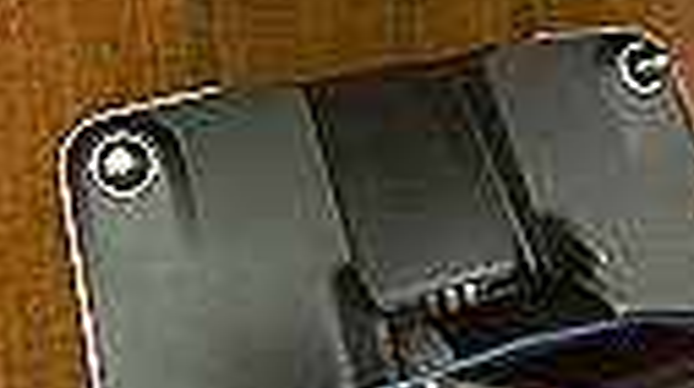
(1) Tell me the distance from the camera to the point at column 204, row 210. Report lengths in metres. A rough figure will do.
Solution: 0.42
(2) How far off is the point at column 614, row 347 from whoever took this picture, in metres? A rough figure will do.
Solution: 0.30
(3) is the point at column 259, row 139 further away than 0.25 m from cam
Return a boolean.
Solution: True
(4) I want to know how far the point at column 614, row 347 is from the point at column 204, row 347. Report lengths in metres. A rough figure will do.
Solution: 0.29
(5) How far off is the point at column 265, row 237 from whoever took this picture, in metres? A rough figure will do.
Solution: 0.43
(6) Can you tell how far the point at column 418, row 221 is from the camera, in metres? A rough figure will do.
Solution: 0.49
